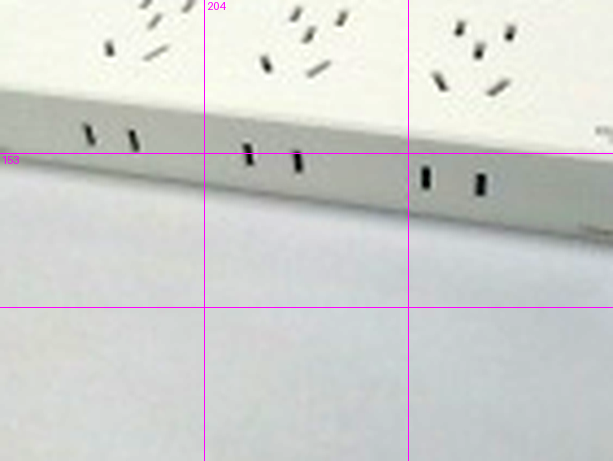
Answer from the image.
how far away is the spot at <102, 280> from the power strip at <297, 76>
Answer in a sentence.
The Euclidean distance from the power strip at <297, 76> to the spot at <102, 280> measures 7 centimeters.
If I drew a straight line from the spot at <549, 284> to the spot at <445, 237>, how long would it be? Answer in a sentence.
The vector from the spot at <549, 284> to the spot at <445, 237> has a length of 3 centimeters.
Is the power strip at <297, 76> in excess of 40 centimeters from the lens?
Nope
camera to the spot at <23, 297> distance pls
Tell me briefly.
The depth of the spot at <23, 297> is 22 centimeters.
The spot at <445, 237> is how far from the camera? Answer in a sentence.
Relative to the camera, the spot at <445, 237> sits at a depth of 22 centimeters.
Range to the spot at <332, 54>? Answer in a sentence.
The distance between the lens and the spot at <332, 54> is 24 centimeters.
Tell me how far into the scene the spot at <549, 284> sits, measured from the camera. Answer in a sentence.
The camera sees the spot at <549, 284> at a depth of 21 centimeters.
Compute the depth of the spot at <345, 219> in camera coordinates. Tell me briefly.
The depth at the spot at <345, 219> is 23 centimeters.
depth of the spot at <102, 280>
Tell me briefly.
The spot at <102, 280> is at a depth of 22 centimeters.
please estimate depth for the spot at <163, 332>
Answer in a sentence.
Seen from the camera, the spot at <163, 332> lies at a depth of 21 centimeters.
